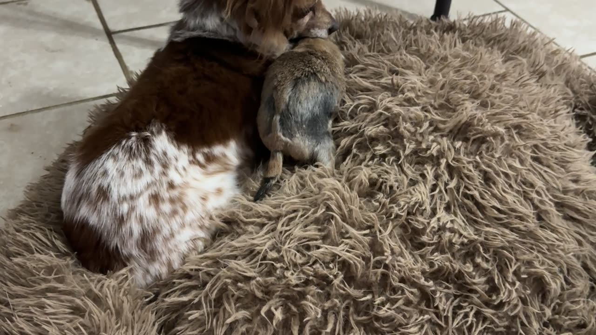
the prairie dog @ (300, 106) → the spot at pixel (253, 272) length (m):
0.237
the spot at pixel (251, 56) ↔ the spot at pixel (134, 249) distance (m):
0.337
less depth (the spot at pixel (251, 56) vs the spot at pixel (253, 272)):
spot at pixel (253, 272)
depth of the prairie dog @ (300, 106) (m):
1.009
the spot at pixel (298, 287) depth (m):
0.926
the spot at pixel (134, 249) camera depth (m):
0.946
